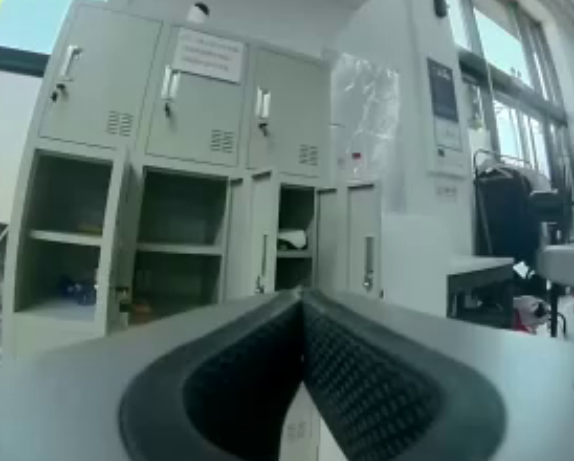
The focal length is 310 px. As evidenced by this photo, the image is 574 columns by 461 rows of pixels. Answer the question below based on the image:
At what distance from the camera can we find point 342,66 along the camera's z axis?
1.159 m

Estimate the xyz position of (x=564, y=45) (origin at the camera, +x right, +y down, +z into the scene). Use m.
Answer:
(4.982, -2.963, 3.799)

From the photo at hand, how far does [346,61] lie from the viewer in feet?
3.834

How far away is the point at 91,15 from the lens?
70.1 cm

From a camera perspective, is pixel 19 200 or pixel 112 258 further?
pixel 19 200

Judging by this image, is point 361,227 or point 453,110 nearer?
point 361,227

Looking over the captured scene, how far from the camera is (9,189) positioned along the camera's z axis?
3.890ft

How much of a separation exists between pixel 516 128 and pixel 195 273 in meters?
3.768

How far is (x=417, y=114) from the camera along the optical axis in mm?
1858

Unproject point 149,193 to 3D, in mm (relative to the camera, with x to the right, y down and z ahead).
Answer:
(-529, -125, 1174)

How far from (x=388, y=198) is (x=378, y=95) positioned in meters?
0.452

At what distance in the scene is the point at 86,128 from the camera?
73.2cm

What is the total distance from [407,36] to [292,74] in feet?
4.801

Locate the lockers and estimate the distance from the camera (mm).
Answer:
(189, 214), 1245 mm

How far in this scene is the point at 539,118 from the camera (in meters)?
3.434

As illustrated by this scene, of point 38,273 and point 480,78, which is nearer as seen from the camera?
point 38,273

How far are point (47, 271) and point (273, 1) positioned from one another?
1.644 meters

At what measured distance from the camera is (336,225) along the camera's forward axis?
957 mm
